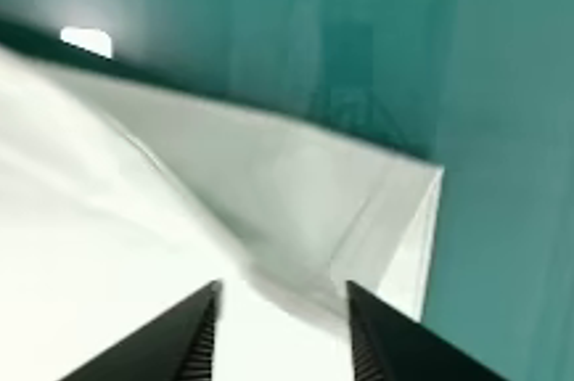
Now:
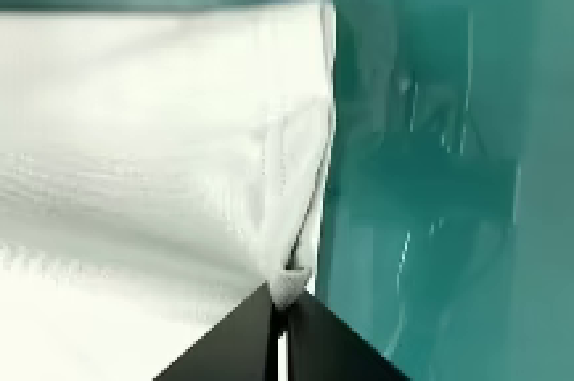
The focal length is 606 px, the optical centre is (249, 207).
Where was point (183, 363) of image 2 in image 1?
on the gripper
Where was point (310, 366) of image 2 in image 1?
on the gripper
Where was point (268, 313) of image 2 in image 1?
on the gripper
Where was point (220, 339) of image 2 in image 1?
on the gripper
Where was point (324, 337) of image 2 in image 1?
on the gripper
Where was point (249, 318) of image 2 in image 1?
on the gripper
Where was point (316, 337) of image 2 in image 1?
on the gripper
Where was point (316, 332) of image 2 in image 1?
on the gripper
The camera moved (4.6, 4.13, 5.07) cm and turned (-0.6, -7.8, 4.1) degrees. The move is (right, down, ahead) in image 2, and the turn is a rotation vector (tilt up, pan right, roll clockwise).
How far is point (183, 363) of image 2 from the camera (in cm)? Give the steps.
In image 1: it moves with the camera, so can't triangulate
Depth by eye: about 11.5 cm
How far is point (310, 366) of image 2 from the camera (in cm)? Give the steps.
In image 1: it moves with the camera, so can't triangulate
Depth by eye: about 11.7 cm
